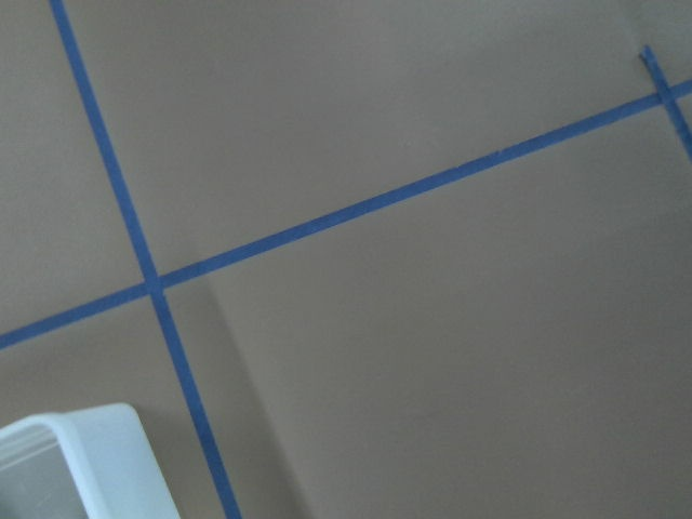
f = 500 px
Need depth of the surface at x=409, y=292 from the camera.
354 mm

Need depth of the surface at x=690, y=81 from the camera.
369 mm

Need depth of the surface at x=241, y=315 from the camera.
352 mm

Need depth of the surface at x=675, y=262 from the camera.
355 mm

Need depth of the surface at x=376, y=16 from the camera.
375 mm

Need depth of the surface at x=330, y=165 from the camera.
363 mm

